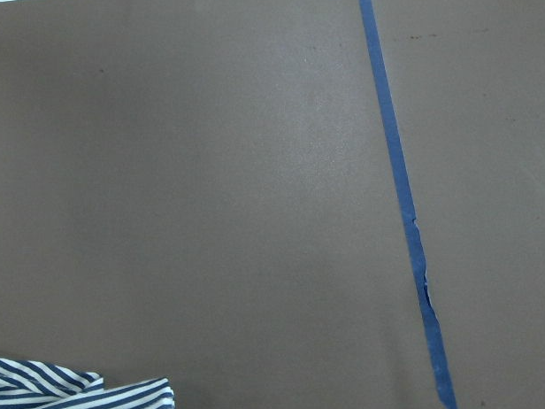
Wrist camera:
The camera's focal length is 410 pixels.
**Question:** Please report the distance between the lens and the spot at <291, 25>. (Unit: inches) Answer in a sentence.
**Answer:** The spot at <291, 25> has a depth from the camera of 13.0 in.

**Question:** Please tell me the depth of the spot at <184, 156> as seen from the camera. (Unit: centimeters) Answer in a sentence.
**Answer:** The distance from the camera to the spot at <184, 156> is 30.1 cm.

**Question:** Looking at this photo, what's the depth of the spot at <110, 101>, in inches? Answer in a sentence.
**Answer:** The estimated depth of the spot at <110, 101> from the camera is 12.3 in.

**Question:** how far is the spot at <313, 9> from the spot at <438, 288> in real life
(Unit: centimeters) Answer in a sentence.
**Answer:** The distance from the spot at <438, 288> to the spot at <313, 9> is 23.8 cm.

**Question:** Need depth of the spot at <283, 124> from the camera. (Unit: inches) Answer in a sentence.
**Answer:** Looking through the camera, the spot at <283, 124> is about 12.1 in away.

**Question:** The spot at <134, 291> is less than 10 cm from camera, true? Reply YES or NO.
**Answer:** NO

